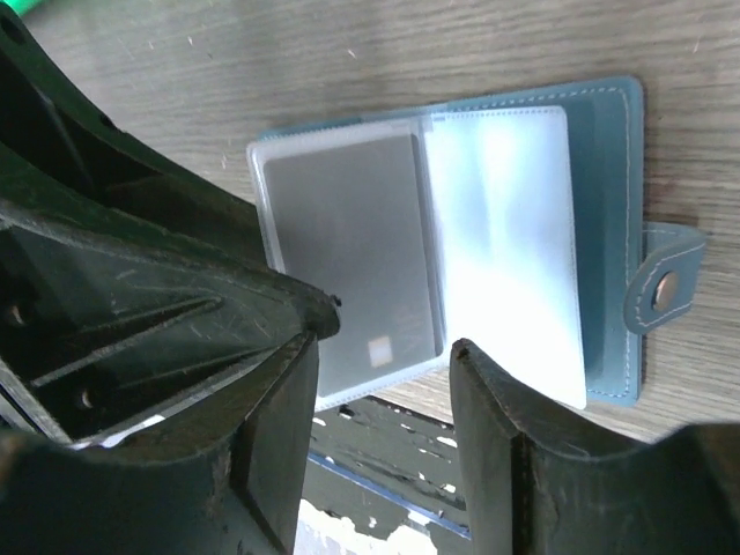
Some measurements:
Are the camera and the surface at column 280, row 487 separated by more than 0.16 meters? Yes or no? No
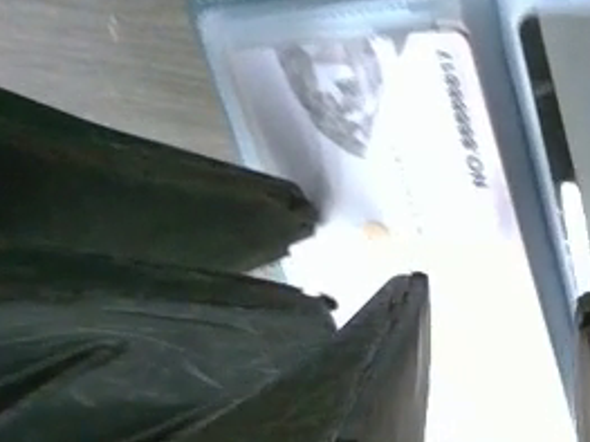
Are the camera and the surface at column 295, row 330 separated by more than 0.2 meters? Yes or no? No
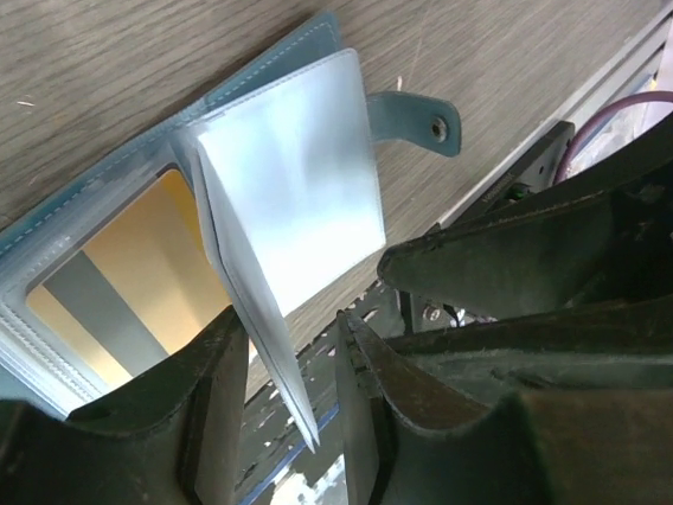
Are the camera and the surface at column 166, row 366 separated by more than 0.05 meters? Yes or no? Yes
